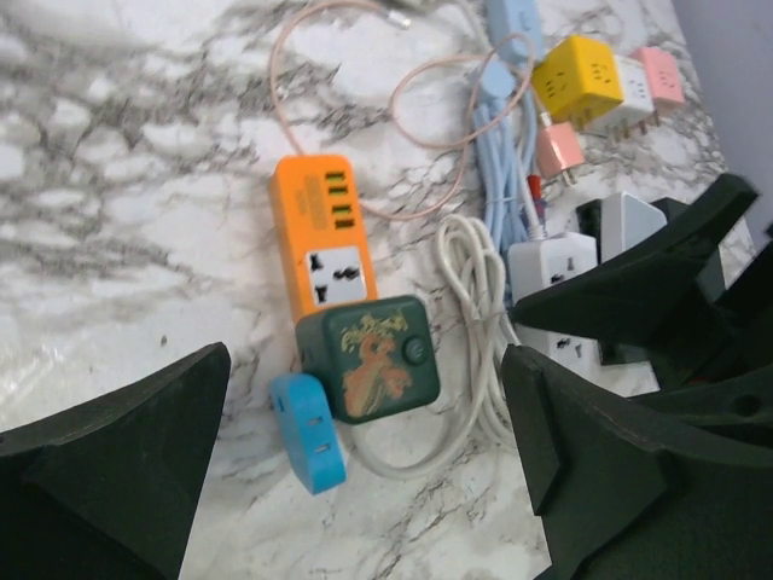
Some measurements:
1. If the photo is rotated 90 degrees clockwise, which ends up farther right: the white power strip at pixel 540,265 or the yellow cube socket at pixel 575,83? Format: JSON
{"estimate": "the yellow cube socket"}
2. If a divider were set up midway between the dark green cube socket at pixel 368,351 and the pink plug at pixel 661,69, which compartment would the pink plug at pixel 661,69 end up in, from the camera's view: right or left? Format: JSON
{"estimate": "right"}
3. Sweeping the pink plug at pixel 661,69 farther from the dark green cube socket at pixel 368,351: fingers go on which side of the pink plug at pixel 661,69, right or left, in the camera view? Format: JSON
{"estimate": "left"}
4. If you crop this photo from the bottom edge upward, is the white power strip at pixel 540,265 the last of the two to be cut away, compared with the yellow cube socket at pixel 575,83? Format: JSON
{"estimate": "no"}
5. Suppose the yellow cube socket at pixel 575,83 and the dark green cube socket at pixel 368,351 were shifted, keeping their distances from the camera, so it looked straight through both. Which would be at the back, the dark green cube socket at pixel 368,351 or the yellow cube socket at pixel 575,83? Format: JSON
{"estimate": "the yellow cube socket"}
